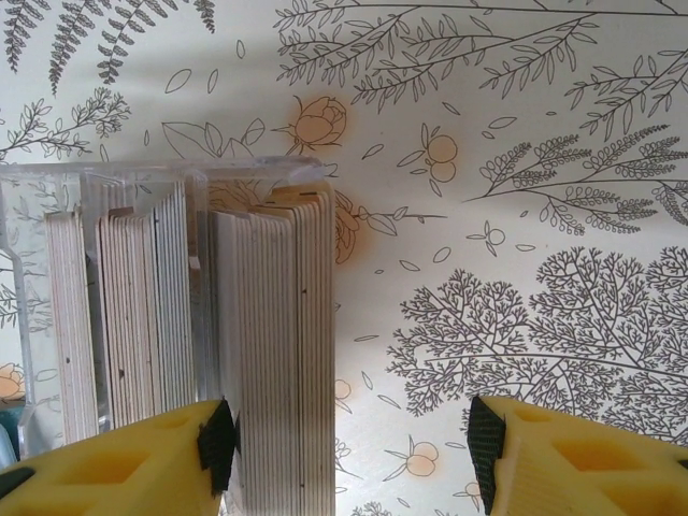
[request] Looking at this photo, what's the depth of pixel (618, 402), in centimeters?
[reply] around 15.3 centimeters
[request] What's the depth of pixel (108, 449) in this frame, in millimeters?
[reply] around 69 millimeters
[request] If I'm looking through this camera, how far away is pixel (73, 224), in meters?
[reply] around 0.121 meters
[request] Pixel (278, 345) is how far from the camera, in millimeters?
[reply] around 94 millimeters
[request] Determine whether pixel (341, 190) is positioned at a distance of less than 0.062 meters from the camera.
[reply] no
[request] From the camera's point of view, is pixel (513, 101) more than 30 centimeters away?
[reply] no
